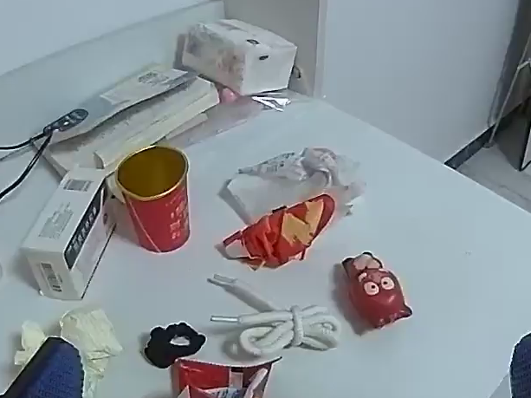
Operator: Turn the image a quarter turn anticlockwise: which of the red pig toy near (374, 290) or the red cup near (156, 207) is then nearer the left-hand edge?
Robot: the red cup
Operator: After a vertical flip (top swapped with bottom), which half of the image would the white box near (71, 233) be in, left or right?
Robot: left
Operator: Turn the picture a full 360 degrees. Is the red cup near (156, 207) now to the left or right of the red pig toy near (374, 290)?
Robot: left
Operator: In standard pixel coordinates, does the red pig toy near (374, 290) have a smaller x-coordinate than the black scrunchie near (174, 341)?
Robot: no
